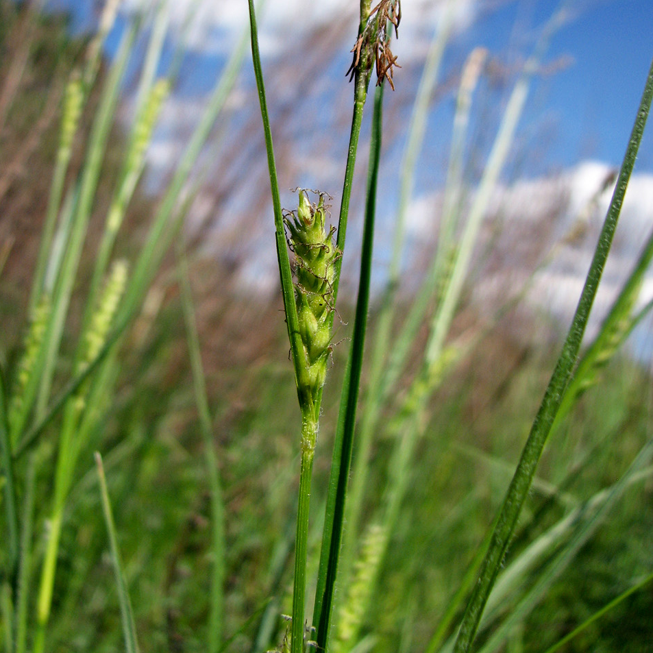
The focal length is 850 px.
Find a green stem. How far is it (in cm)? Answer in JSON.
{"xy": [349, 410], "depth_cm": 9.3}
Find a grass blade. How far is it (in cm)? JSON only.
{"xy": [212, 486], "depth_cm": 15.9}
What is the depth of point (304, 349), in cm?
9.0
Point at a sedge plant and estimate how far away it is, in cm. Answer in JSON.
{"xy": [322, 262], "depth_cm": 9.1}
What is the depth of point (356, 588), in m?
0.16
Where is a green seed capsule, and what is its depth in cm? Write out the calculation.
Location: (312, 285)
Edge pixels: (305, 191), (316, 395)
Size in pixels = √((316 − 305)² + (395 − 191)²) = 204 px
True size ≈ 2.2 cm
Distance from the camera = focal length × true size ÷ size in pixels = 850 × 2.2 ÷ 204 = 9.2 cm
